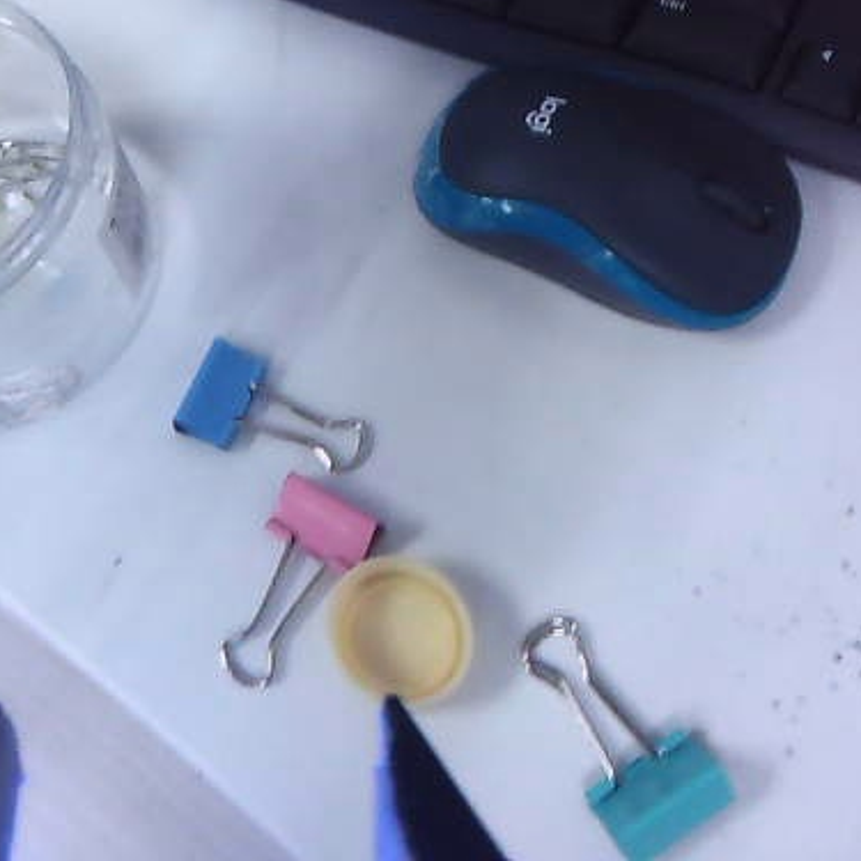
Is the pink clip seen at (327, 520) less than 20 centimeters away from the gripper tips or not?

yes

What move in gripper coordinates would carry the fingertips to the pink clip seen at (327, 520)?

1.3 centimeters to the right, then 9.3 centimeters down, then 12.5 centimeters forward

